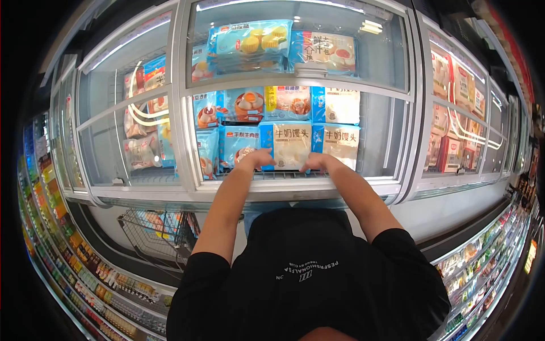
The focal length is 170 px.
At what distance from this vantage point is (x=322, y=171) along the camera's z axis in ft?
2.259

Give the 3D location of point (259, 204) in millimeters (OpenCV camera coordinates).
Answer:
(-100, 107, 657)

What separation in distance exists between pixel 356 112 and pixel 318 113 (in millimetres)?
169

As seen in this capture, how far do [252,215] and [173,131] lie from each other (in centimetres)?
38.7

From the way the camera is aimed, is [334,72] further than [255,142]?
No

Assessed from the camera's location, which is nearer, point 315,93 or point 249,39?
point 249,39

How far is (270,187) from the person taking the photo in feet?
1.717

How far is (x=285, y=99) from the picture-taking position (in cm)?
69.8

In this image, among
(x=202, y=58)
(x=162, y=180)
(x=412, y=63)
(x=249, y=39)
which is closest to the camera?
(x=412, y=63)

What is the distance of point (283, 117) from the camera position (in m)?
0.727

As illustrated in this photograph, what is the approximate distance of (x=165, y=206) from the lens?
747mm

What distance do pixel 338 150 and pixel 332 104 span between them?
7.86 inches

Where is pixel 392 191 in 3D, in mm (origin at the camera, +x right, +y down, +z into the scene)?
(379, 52, 535)

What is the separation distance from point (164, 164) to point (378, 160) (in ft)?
3.445

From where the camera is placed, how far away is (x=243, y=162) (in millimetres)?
492

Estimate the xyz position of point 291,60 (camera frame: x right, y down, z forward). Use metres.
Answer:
(0.024, -0.461, 0.583)

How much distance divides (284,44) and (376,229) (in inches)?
23.18

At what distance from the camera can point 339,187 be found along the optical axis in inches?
18.31

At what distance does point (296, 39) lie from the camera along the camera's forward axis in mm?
544

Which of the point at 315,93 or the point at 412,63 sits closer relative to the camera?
the point at 412,63

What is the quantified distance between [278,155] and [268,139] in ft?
0.259

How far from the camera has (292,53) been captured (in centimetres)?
56.9

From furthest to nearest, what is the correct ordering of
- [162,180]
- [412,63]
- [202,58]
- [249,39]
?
[162,180] > [202,58] > [249,39] > [412,63]
